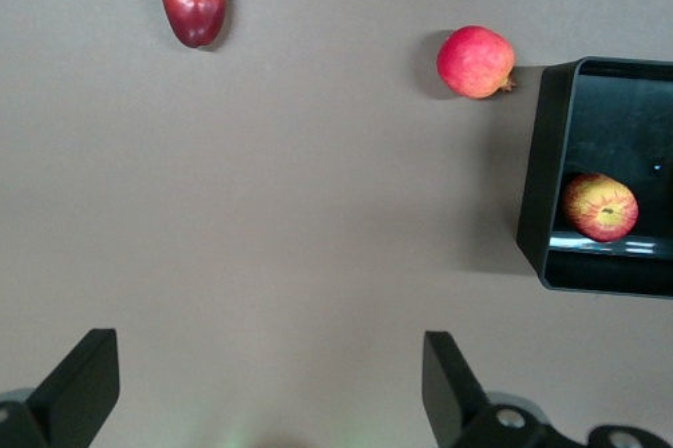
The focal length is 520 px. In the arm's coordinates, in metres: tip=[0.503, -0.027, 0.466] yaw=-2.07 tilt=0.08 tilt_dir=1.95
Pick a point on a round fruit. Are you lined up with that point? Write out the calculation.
Round fruit: at (475, 56)
Where the gripper would land: (315, 154)
Offset right in the image: about 0.169 m
Offset up in the image: about 0.109 m
Image right, in the arm's axes = (cos(yaw), sin(yaw)) = (cos(-2.07), sin(-2.07)) = (-0.479, -0.878)
Image up, in the arm's axes = (-sin(yaw), cos(yaw)) = (0.878, -0.479)
Move = offset right * image right + offset up * image up = 0.169 * (-0.479, -0.878) + 0.109 * (0.878, -0.479) = (0.015, -0.201) m
Goal = tip + move = (0.503, -0.027) + (0.015, -0.201) = (0.518, -0.228) m
Length of the move = sqrt(0.015^2 + (-0.201)^2) = 0.202 m
Lined up (within 0.02 m)? 0.202 >= 0.02, so no
